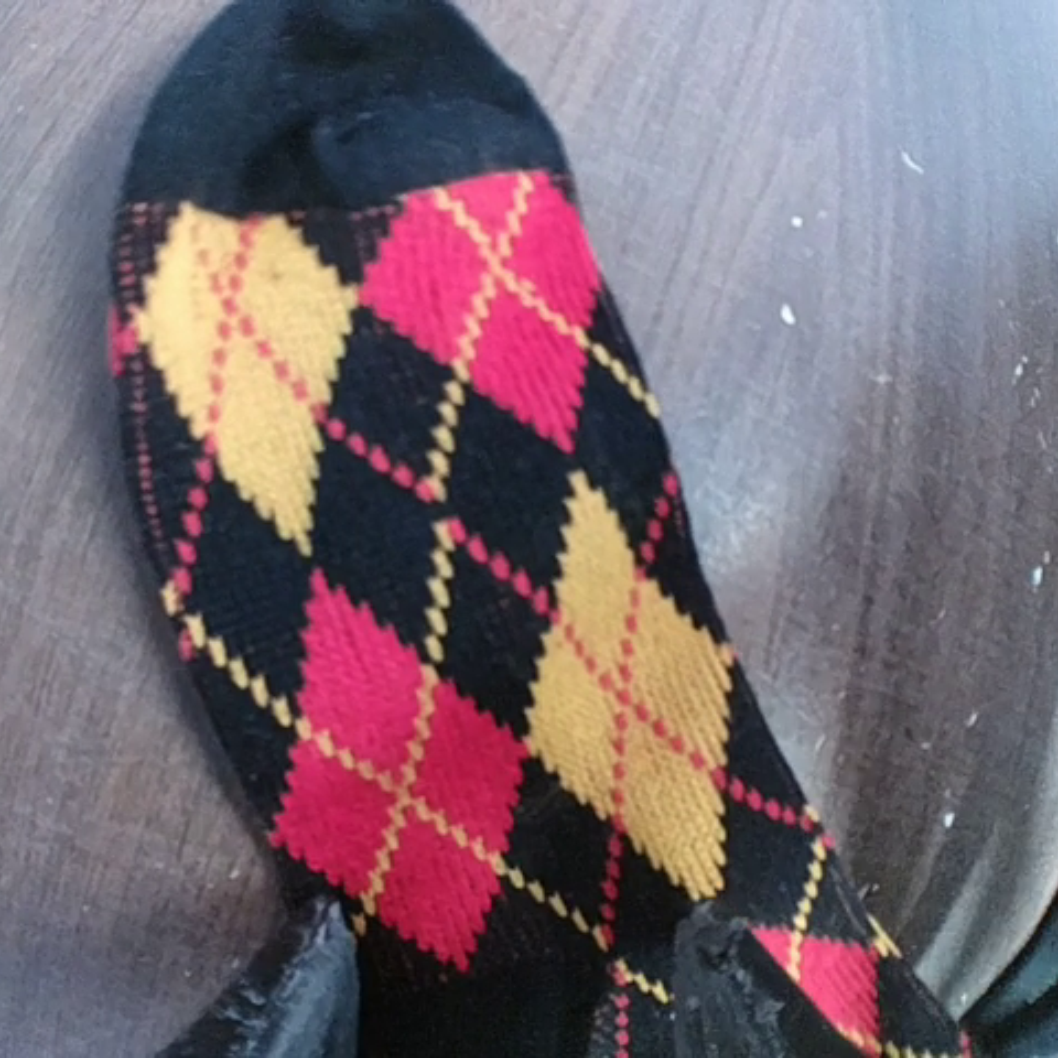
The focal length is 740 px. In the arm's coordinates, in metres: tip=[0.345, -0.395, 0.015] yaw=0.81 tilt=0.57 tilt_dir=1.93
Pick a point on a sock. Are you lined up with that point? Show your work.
Sock: at (455, 649)
Spot straight below the gripper: (509, 928)
Error right in the picture: about -0.008 m
Error up in the picture: about 0.040 m
Picture right, in the arm's axes = (cos(yaw), sin(yaw)) = (cos(0.81), sin(0.81)) = (0.689, 0.724)
Picture up, in the arm's axes = (-sin(yaw), cos(yaw)) = (-0.724, 0.689)
Move = error right * picture right + error up * picture up = -0.008 * (0.689, 0.724) + 0.040 * (-0.724, 0.689) = (-0.034, 0.022) m
Target = tip + move = (0.345, -0.395) + (-0.034, 0.022) = (0.311, -0.373) m
Length of the move = sqrt((-0.034)^2 + 0.022^2) = 0.040 m
Lined up (within 0.02 m)? 0.040 >= 0.02, so no
